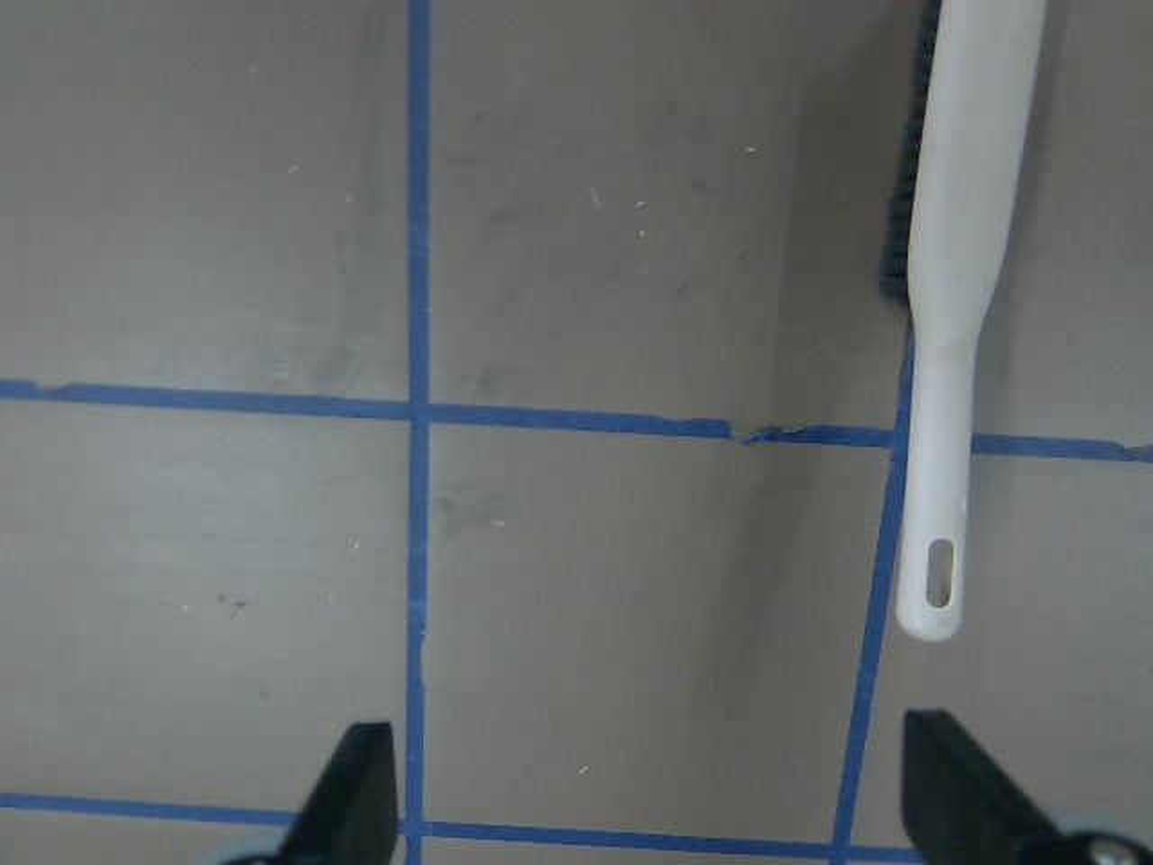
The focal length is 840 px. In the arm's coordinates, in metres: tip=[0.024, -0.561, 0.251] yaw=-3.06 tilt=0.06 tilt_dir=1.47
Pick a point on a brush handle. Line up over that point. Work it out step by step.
Brush handle: pixel (930, 590)
Where the gripper would land: (614, 465)
Gap right in the picture ≈ 0.125 m
Gap up in the picture ≈ -0.037 m
Picture right, in the arm's axes = (cos(yaw), sin(yaw)) = (cos(-3.06), sin(-3.06)) = (-0.997, -0.082)
Picture up, in the arm's axes = (-sin(yaw), cos(yaw)) = (0.082, -0.997)
Move = gap right × picture right + gap up × picture up = 0.125 × (-0.997, -0.082) + (-0.037) × (0.082, -0.997) = (-0.128, 0.027) m
Goal = tip + move = (0.024, -0.561) + (-0.128, 0.027) = (-0.104, -0.534) m
Length of the move = √((-0.128)² + 0.027²) = 0.131 m
Lined up before moving (within 0.02 m)? 0.131 ≥ 0.02, so no
